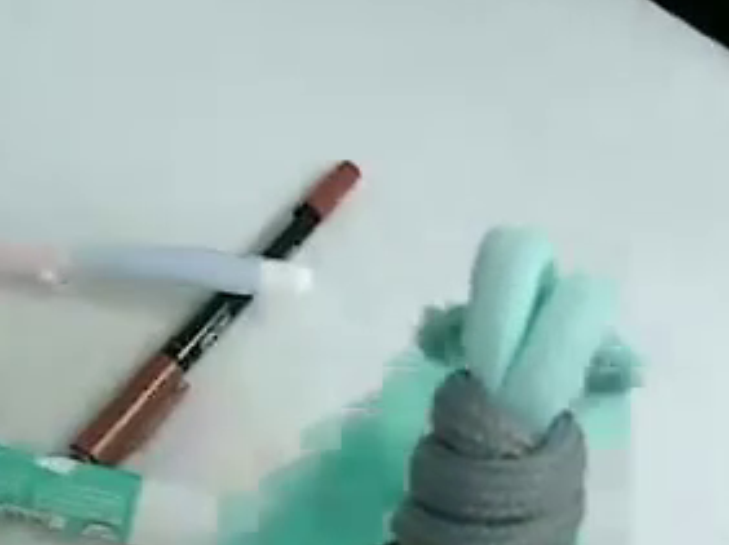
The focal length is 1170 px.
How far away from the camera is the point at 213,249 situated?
410 millimetres

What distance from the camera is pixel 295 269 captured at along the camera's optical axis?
40.1cm

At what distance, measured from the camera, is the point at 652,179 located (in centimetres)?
45.3

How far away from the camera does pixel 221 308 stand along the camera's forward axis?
0.384m

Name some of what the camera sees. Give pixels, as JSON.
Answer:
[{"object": "grey cord", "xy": [482, 523]}]

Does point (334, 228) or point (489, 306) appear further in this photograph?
point (334, 228)

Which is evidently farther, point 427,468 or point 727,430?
point 727,430

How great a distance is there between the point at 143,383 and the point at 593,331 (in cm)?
24.6

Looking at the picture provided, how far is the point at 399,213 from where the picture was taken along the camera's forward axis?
42.7 centimetres

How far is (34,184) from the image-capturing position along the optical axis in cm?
41.4

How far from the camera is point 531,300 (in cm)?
12.4

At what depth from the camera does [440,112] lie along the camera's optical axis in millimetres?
455

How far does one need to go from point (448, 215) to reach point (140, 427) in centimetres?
14.1

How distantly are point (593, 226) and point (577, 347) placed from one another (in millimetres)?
323

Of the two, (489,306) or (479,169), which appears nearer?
(489,306)

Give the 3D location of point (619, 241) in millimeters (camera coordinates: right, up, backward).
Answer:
(95, 12, -435)

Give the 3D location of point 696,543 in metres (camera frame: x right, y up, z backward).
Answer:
(0.109, -0.089, -0.373)

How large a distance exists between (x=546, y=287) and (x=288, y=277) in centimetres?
27.8
